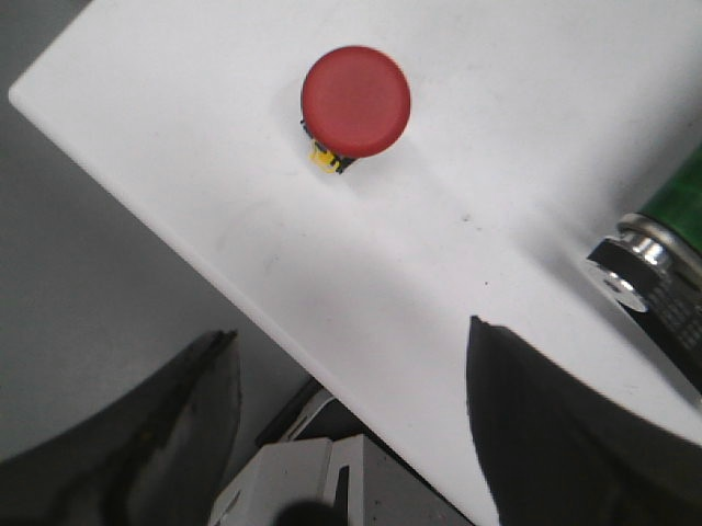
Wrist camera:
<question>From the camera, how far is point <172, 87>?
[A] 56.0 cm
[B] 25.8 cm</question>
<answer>[B] 25.8 cm</answer>
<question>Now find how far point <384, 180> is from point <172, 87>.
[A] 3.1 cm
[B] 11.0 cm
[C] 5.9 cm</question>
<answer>[B] 11.0 cm</answer>
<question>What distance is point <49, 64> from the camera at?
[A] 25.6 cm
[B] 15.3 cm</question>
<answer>[A] 25.6 cm</answer>
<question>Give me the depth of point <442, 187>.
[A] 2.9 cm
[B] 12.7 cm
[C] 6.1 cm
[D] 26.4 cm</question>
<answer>[D] 26.4 cm</answer>
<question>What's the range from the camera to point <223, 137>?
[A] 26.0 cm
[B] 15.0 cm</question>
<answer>[A] 26.0 cm</answer>
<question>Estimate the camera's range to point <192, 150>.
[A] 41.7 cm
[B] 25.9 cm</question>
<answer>[B] 25.9 cm</answer>
